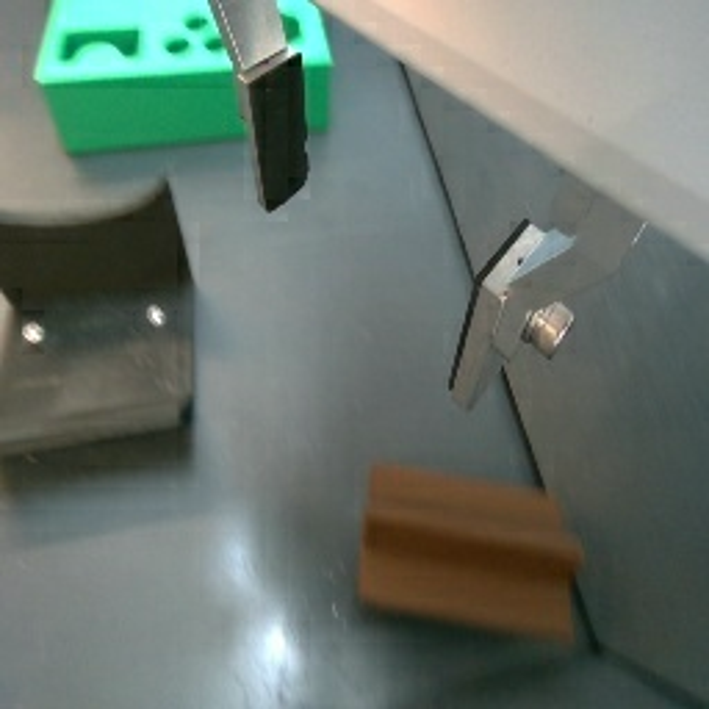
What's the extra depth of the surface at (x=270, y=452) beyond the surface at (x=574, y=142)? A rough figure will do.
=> I'd say 20 cm.
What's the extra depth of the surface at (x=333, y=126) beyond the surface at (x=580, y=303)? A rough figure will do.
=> I'd say 14 cm.
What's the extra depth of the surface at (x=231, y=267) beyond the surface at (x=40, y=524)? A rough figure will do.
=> I'd say 9 cm.
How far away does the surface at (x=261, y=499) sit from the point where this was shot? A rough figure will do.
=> 25 cm from the camera.
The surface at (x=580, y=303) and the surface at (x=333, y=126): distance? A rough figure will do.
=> 25 cm or so.
